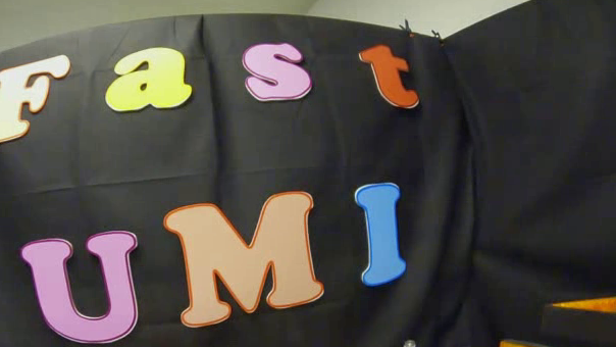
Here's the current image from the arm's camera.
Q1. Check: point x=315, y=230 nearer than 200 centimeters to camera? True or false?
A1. true

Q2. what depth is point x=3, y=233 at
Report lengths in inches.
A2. about 19.7 inches

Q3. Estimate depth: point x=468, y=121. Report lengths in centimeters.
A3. about 102.7 centimeters

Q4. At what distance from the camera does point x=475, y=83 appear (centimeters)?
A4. about 102.2 centimeters

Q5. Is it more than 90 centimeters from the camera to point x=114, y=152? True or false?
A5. false

